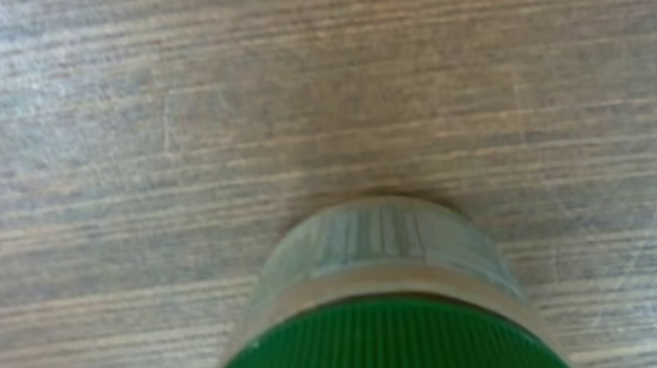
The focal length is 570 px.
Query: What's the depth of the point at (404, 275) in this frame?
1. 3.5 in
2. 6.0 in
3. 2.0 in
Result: 1.
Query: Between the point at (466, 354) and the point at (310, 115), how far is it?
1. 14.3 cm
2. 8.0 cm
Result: 2.
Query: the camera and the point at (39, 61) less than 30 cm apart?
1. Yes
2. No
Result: 1.
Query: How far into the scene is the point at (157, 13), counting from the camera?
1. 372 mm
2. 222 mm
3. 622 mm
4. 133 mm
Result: 4.
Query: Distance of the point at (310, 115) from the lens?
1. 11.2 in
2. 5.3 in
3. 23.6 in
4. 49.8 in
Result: 2.
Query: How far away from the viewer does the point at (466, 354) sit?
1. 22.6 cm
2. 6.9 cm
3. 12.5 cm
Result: 2.
